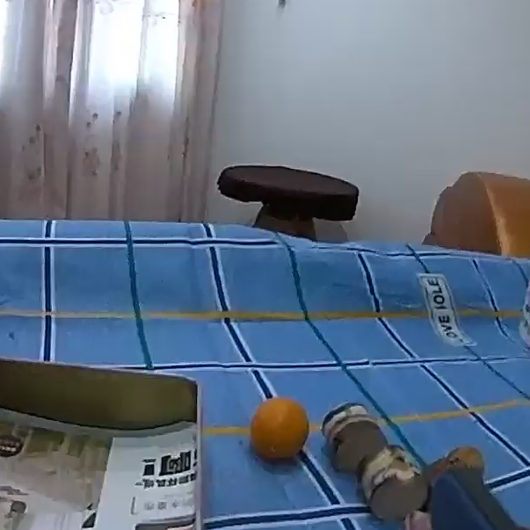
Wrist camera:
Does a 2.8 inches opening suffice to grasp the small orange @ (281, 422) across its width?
Yes
